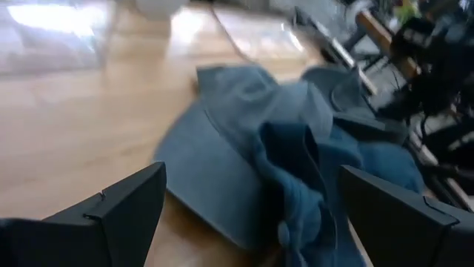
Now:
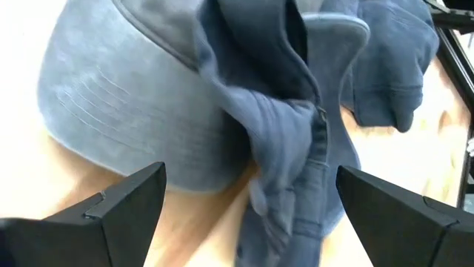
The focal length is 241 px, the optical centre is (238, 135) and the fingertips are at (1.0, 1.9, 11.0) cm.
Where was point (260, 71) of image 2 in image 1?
[289, 168]
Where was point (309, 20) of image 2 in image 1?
[320, 145]
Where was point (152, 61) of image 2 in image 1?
[224, 152]
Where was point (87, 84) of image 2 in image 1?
[184, 157]
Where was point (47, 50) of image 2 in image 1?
[163, 137]
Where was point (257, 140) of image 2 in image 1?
[287, 194]
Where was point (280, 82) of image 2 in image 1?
[302, 176]
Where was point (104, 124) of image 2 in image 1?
[189, 178]
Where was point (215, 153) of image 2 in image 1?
[252, 221]
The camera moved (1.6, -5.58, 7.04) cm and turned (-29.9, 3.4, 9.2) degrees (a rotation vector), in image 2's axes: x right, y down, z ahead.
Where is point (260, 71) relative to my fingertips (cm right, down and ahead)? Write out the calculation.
Match in image 1: (289, 168)
Lens distortion: small
With the camera's turn undone = (289, 168) rotated by (29.9, -3.4, -9.2) degrees = (271, 30)
Parallax in y = 30 − 71 = -41 px
Pixels from centre = 30 − 135 = -105 px
Depth = (focal length × move down − pixels from centre × move ahead) / parallax = (241 × (-5.58) − (-105) × 7.04) / (-41) = (-1344.78 − (-739.2)) / (-41) = -605.58 / (-41) = 14.8 cm
Right of the camera = (x − centre x) × depth / focal length = (260 − 238) × 14.8 / 241 = 1.4 cm
Down from the camera = (y − centre y) × depth / focal length = (71 − 135) × 14.8 / 241 = -3.9 cm
From the fingertips = (right, down, depth) − fingertips = (1.4, -3.9, 14.8) − (1.0, 1.9, 11.0) = (0.4, -5.8, 3.8) cm
Would closing now pinch that exact spot? no
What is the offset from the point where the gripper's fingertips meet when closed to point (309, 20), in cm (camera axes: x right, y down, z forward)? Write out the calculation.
Match in image 1: (320, 145)
Lens distortion: small, but there's too little parallax to triangulate reliably
Estimated depth ≈ 15.7 cm
Right of the camera = (x − centre x) × depth / focal length = (309 − 238) × 15.7 / 241 = 4.6 cm
Down from the camera = (y − centre y) × depth / focal length = (20 − 135) × 15.7 / 241 = -7.5 cm
From the fingertips = (right, down, depth) − fingertips = (4.6, -7.5, 15.7) − (1.0, 1.9, 11.0) = (3.6, -9.4, 4.7) cm
Would closing now pinch that exact spot? no
